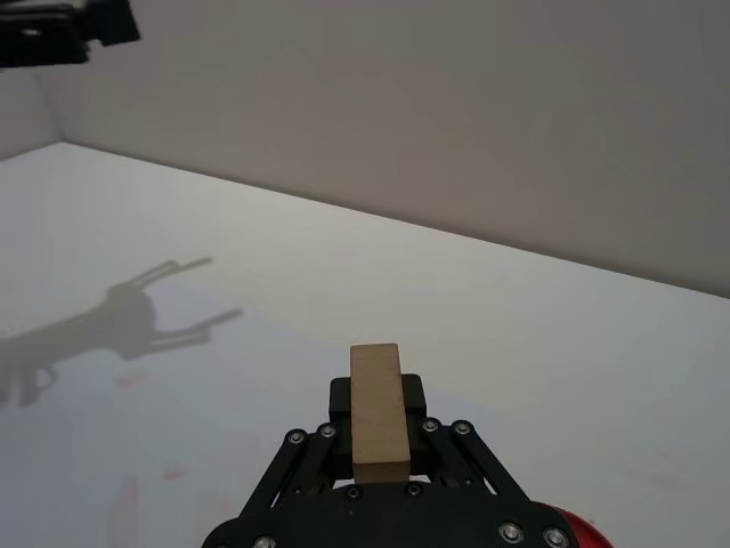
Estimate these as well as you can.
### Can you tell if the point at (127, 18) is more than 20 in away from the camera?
no

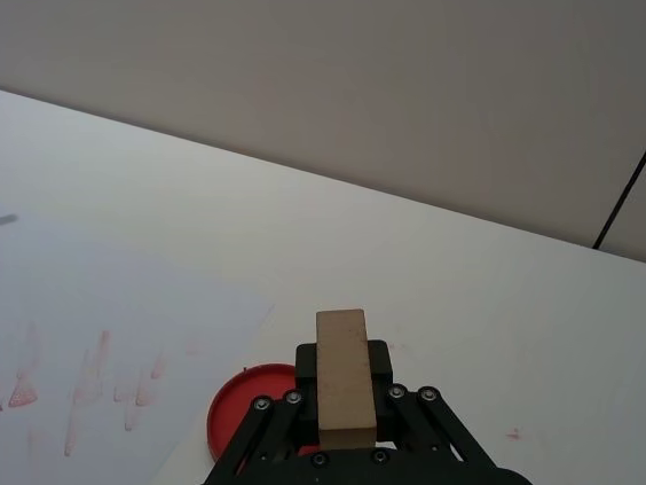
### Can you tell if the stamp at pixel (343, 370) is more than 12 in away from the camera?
no

